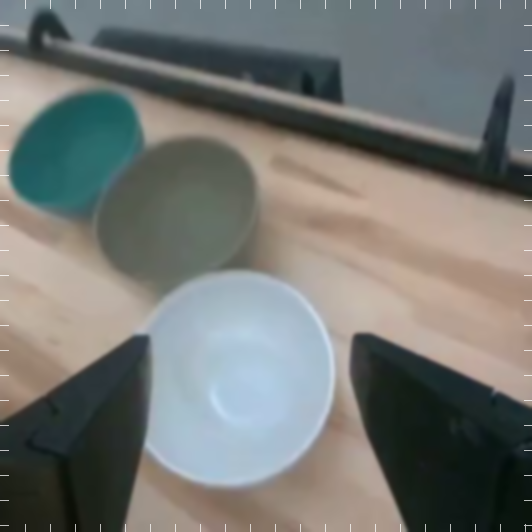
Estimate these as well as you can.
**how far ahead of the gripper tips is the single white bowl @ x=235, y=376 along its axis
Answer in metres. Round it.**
0.24 meters

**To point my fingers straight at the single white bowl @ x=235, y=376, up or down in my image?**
down

